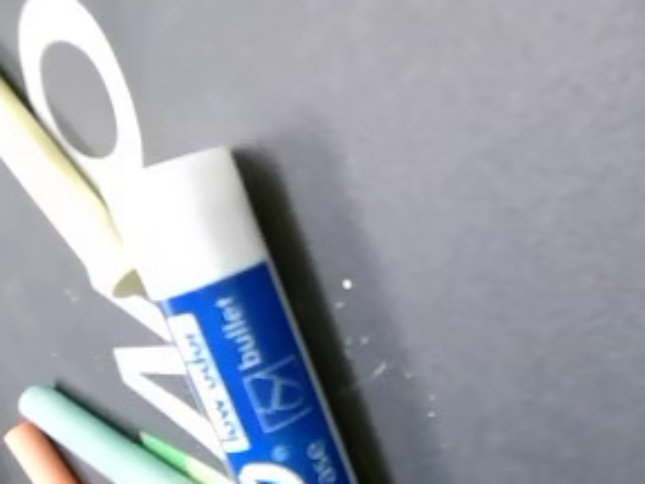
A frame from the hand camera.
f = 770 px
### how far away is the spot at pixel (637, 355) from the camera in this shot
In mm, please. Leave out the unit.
79

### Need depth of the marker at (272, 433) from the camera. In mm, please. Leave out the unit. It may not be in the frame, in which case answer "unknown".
114

